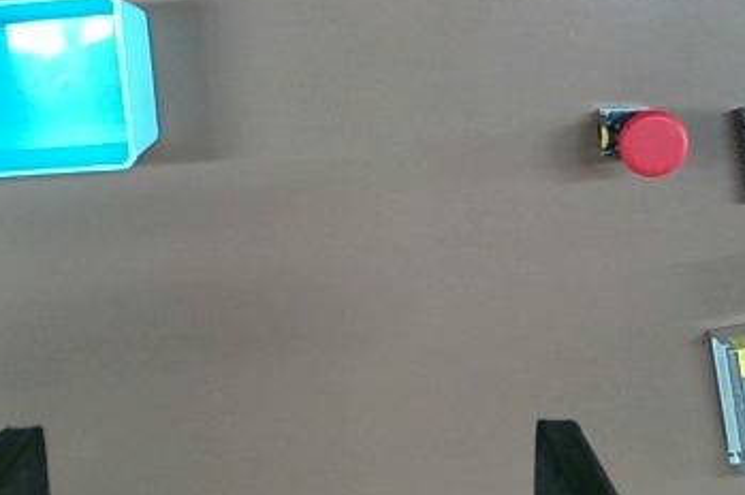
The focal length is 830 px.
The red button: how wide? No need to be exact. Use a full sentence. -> The breadth of the red button is about 39 millimetres.
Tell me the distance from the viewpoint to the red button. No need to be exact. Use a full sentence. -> The camera's distance to the red button comes out to 472 millimetres.
